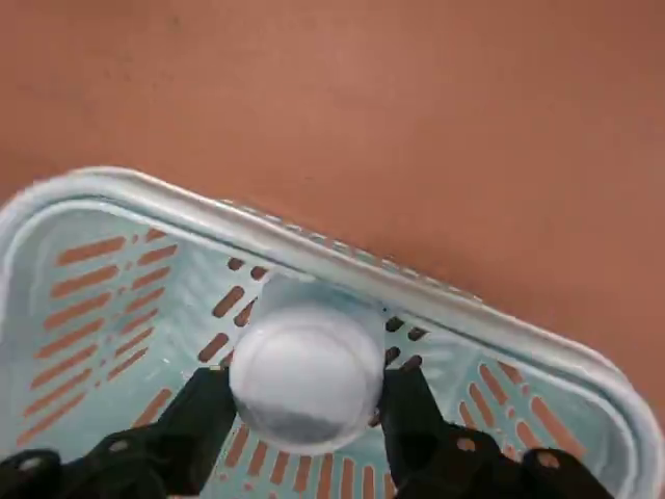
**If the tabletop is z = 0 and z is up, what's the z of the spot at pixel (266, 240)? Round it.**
It's 15 cm up.

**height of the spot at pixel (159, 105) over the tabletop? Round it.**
Its height is 0 cm.

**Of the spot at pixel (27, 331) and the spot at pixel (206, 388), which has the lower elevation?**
The spot at pixel (27, 331) is lower.

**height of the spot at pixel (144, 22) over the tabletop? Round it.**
Its height is 0 cm.

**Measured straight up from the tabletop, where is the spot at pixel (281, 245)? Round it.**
It's 15 cm up.

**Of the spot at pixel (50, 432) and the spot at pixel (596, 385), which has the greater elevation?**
The spot at pixel (596, 385) is higher.

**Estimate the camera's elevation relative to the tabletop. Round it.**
It's 29 cm up.

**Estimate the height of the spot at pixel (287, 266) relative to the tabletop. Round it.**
Its height is 15 cm.

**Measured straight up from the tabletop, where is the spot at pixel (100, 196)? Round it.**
It's 15 cm up.

